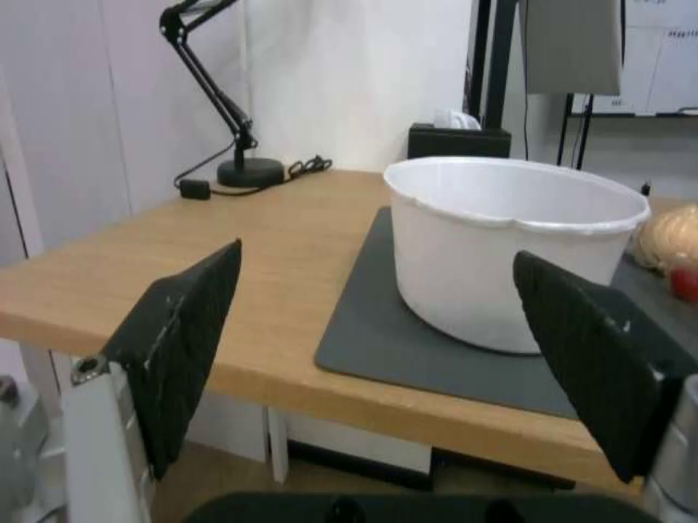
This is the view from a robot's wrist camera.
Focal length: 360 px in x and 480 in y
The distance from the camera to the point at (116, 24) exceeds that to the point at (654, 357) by 848 millimeters.
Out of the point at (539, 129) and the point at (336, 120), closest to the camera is the point at (336, 120).
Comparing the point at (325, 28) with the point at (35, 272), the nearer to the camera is the point at (35, 272).
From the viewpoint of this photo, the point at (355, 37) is 819 millimeters away.
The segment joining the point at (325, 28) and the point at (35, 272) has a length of 671 millimeters.
